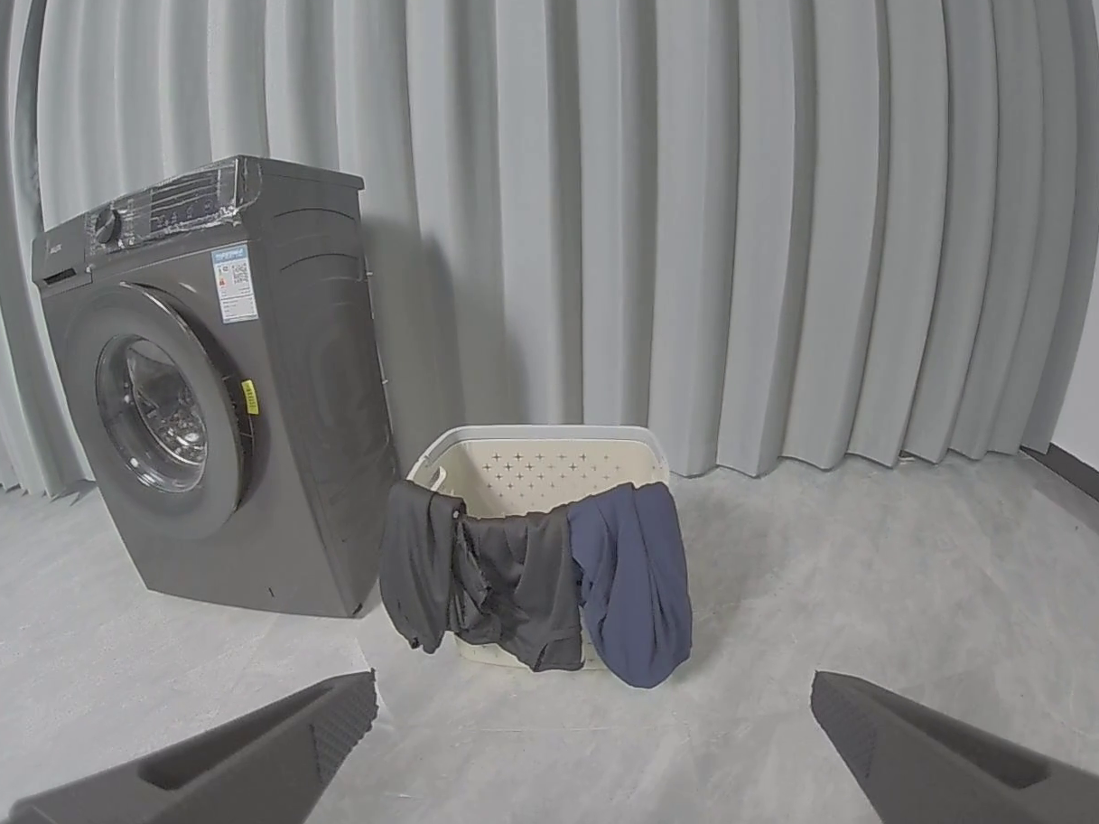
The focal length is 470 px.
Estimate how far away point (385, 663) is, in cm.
76.0
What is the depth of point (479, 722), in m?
0.662
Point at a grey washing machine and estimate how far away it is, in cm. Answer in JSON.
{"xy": [206, 304], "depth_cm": 58.1}
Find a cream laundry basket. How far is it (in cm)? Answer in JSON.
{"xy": [501, 472], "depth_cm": 86.8}
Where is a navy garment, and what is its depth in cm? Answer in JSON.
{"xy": [633, 588], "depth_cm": 59.0}
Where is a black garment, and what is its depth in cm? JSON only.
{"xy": [483, 579], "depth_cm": 61.5}
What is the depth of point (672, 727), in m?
0.644
